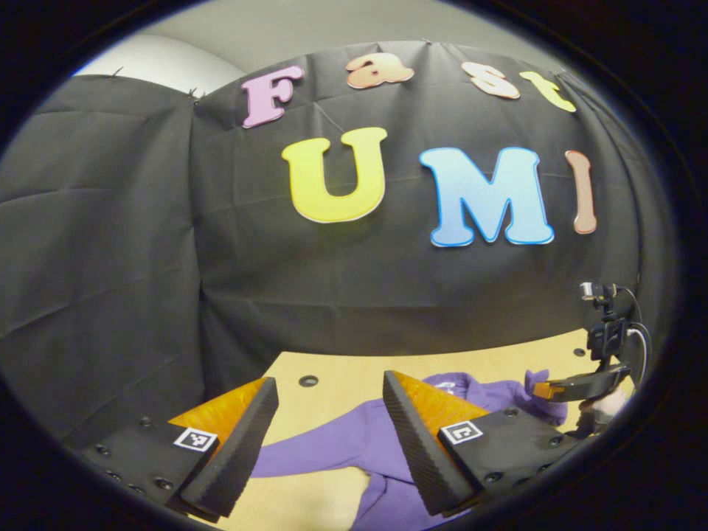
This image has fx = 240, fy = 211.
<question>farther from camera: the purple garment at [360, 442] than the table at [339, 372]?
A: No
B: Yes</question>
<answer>A</answer>
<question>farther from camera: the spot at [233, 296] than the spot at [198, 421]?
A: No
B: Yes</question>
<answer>B</answer>
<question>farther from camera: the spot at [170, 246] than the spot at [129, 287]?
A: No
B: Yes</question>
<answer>B</answer>
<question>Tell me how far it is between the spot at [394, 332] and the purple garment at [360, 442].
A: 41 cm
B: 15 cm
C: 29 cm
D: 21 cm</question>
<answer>A</answer>
